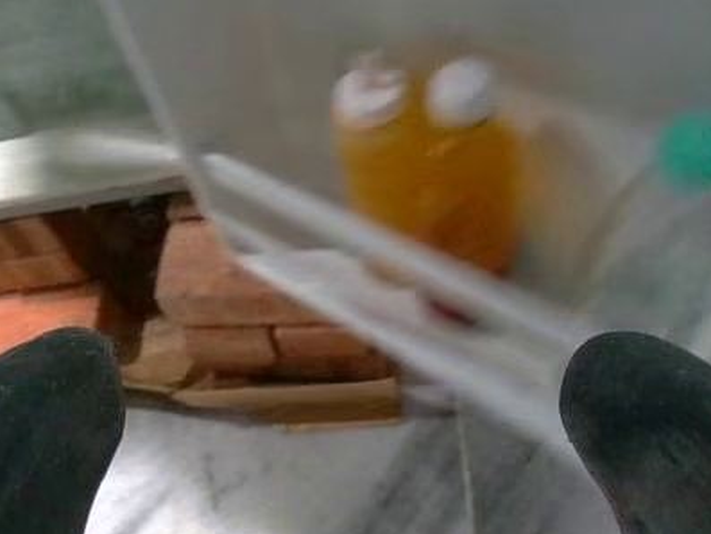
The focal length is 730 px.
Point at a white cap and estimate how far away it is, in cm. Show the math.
Position in the image: (462, 94)
Endpoints: (427, 93), (498, 93)
Span in pixels = 498 - 427 = 71 px
True span: about 3.8 cm
Distance from the camera = focal length * true span / span in pixels = 730 * 3.8 / 71 = 39.1 cm
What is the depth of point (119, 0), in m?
0.38
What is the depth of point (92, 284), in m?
0.91
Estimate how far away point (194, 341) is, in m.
0.79
